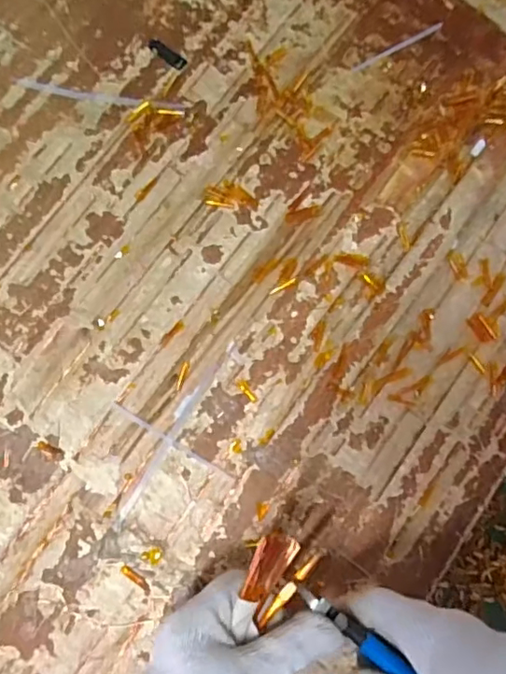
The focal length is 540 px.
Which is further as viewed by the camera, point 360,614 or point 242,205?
point 242,205

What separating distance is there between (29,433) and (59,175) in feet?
0.711

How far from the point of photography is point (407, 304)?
448mm

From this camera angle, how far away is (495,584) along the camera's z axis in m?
1.108

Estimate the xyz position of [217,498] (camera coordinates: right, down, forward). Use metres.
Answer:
(-0.027, 0.126, 0.420)

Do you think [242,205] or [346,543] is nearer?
[346,543]

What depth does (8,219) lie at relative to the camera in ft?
1.496

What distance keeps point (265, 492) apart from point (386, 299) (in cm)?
18.4

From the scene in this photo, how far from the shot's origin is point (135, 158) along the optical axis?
0.466 meters

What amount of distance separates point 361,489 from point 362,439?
39mm

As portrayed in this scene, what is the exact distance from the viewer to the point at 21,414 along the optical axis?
16.85 inches

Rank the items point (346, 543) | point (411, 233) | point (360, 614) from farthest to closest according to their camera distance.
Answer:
point (411, 233) → point (346, 543) → point (360, 614)

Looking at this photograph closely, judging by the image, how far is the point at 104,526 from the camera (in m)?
0.415

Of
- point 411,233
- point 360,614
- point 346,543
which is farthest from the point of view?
point 411,233

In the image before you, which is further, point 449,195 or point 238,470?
point 449,195

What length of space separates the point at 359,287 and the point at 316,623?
253 mm

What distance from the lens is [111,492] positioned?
421 millimetres

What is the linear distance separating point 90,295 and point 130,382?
0.080 meters

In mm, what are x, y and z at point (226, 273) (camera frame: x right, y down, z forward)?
(-22, -52, 451)

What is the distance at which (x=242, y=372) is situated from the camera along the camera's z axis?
1.430 feet

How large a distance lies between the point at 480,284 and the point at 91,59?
390 mm

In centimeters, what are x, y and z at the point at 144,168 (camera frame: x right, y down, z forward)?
(-9.3, -14.5, 46.5)

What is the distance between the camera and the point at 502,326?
17.56 inches
